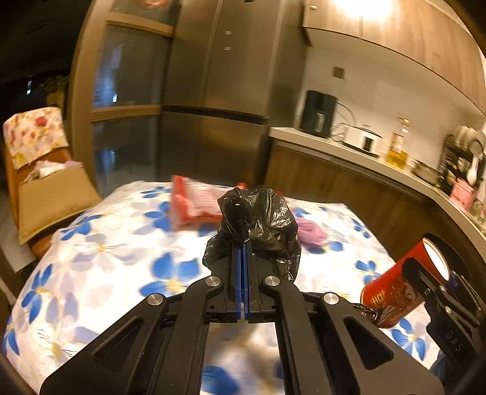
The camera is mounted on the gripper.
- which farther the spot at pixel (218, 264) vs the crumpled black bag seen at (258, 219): the crumpled black bag seen at (258, 219)
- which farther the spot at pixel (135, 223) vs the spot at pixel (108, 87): the spot at pixel (108, 87)
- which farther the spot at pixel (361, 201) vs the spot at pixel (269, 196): the spot at pixel (361, 201)
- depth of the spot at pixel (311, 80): 118.4 centimeters
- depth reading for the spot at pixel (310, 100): 105.8 centimeters
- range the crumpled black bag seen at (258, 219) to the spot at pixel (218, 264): 5.3 centimeters
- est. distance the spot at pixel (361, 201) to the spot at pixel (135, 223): 98.3 centimeters
